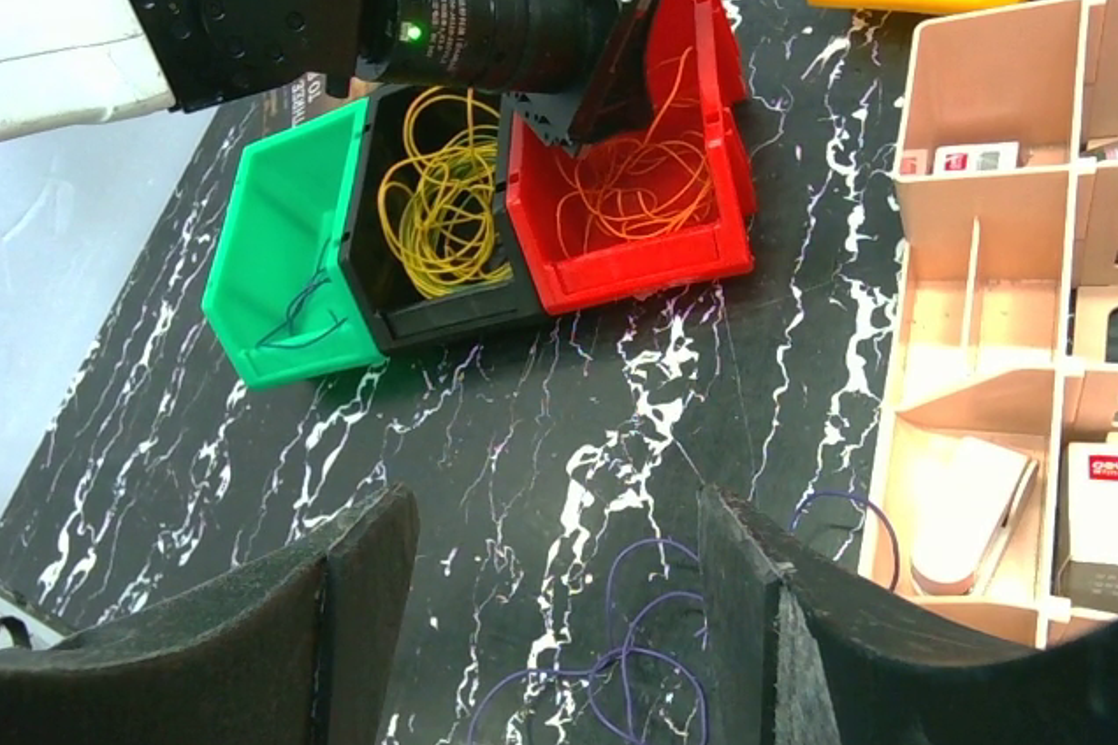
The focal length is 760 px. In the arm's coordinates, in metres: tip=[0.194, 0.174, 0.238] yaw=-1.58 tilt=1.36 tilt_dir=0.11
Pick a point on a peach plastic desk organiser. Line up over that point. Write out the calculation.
Peach plastic desk organiser: pixel (1027, 238)
Where the gripper would land: (812, 657)
Error right in the picture: about 0.121 m
Error up in the picture: about 0.152 m
Picture right, in the arm's axes = (cos(yaw), sin(yaw)) = (cos(-1.58), sin(-1.58)) = (-0.009, -1.000)
Picture up, in the arm's axes = (-sin(yaw), cos(yaw)) = (1.000, -0.009)
Move = error right * picture right + error up * picture up = 0.121 * (-0.009, -1.000) + 0.152 * (1.000, -0.009) = (0.151, -0.122) m
Goal = tip + move = (0.194, 0.174) + (0.151, -0.122) = (0.345, 0.052) m
Length of the move = sqrt(0.151^2 + (-0.122)^2) = 0.194 m
Lined up to begin with (within 0.02 m)? 0.194 >= 0.02, so no
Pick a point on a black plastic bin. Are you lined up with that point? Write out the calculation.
Black plastic bin: pixel (412, 322)
Where the gripper would land: (812, 657)
Error right in the picture: about -0.205 m
Error up in the picture: about 0.208 m
Picture right, in the arm's axes = (cos(yaw), sin(yaw)) = (cos(-1.58), sin(-1.58)) = (-0.009, -1.000)
Picture up, in the arm's axes = (-sin(yaw), cos(yaw)) = (1.000, -0.009)
Move = error right * picture right + error up * picture up = -0.205 * (-0.009, -1.000) + 0.208 * (1.000, -0.009) = (0.210, 0.203) m
Goal = tip + move = (0.194, 0.174) + (0.210, 0.203) = (0.404, 0.377) m
Length of the move = sqrt(0.210^2 + 0.203^2) = 0.292 m
Lined up (within 0.02 m)? 0.292 >= 0.02, so no
